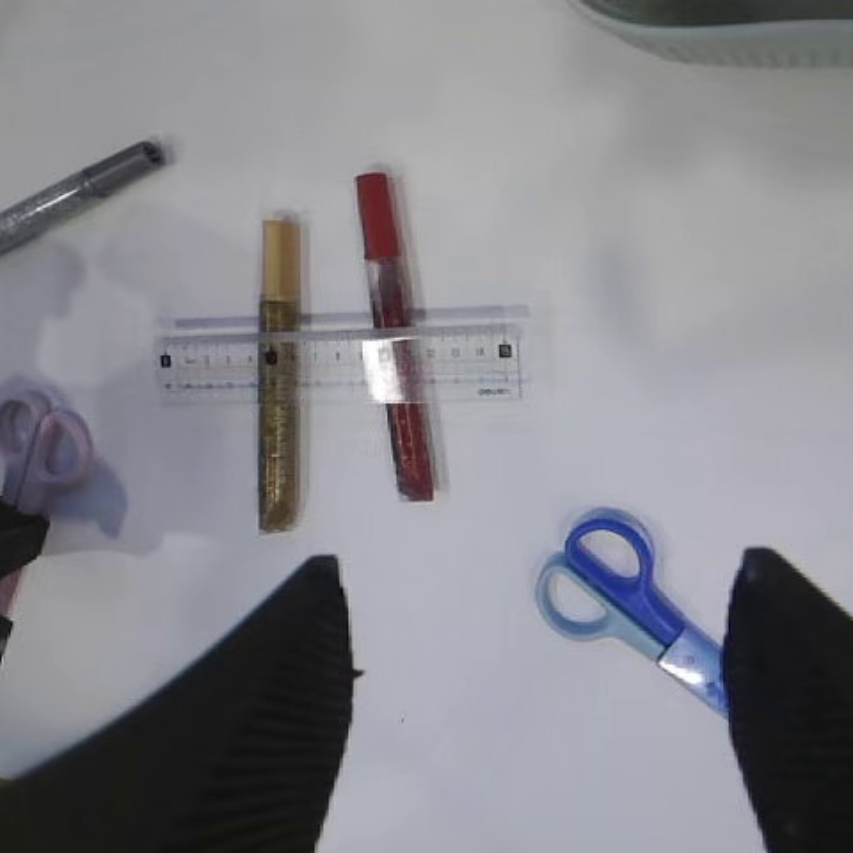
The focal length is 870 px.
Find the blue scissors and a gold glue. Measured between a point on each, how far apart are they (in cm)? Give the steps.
Blue scissors: pixel (629, 596), depth ~ 33.2 cm
Gold glue: pixel (279, 400), depth ~ 36.3 cm
Difference in the image plane ~ 16.0 cm
Depth difference = 36.3 - 33.2 = 3.1 cm
Distance = sqrt(difference in the image plane**2 + depth difference**2) = sqrt(16.0**2 + 3.1**2) = 16.3 cm
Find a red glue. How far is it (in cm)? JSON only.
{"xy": [398, 418], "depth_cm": 34.8}
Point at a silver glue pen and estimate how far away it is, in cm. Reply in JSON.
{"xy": [66, 198], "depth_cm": 38.0}
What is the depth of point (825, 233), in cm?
30.1
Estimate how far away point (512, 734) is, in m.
0.360
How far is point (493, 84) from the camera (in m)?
0.330
